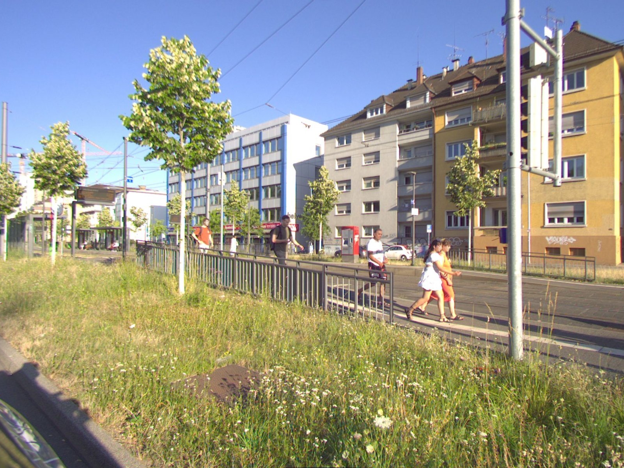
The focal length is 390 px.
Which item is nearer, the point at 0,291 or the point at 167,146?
the point at 167,146

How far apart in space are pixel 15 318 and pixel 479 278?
13.4 metres

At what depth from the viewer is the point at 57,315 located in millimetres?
7045

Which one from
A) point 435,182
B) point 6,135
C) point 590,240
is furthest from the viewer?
point 435,182

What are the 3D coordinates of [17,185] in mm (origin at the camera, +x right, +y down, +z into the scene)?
(-16419, -2664, 22463)

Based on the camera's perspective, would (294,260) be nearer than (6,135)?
Yes

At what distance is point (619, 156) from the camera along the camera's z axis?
28.3 meters

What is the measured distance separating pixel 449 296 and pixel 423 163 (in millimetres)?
35031

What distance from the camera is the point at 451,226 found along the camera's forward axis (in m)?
37.7

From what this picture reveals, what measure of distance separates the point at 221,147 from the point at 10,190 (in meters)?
19.9

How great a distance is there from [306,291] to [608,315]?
5875mm

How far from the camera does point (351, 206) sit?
4639 cm

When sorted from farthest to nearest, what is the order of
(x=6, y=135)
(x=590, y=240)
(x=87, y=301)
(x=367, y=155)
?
(x=367, y=155) → (x=590, y=240) → (x=6, y=135) → (x=87, y=301)

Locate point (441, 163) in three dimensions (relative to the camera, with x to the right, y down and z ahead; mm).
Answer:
(12957, -6886, 38390)

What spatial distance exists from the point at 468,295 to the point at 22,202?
2379 cm

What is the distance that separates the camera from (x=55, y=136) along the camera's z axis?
1532 cm

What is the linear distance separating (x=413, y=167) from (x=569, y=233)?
16.6m

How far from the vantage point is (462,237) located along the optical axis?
3666cm

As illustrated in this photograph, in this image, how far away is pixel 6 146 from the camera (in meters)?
25.2

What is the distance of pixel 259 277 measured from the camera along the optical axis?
27.2 feet

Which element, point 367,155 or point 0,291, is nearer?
point 0,291

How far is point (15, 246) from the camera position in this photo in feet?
84.3

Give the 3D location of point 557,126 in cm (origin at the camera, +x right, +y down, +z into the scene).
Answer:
(379, -160, 584)
